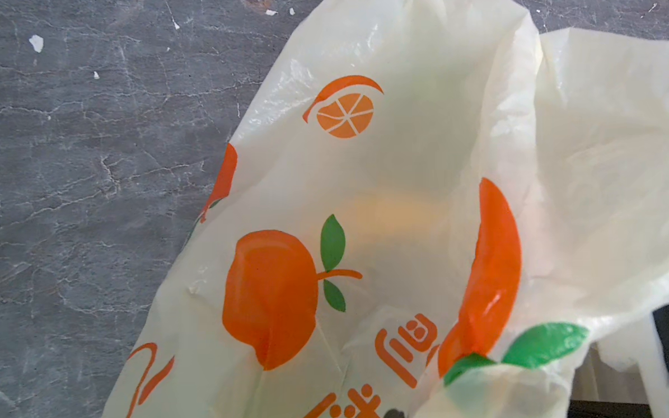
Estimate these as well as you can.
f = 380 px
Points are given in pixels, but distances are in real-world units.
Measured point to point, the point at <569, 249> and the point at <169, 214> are 212 mm apart.
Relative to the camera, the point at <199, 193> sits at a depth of 236 mm.
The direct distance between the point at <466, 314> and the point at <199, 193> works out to 193 mm.
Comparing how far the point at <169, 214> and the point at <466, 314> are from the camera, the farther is the point at <169, 214>.
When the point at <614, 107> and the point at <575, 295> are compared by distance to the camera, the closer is the point at <575, 295>.
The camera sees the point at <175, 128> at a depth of 246 mm.
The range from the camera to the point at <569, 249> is 72 mm.
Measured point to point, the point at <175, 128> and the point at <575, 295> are 234 mm apart.
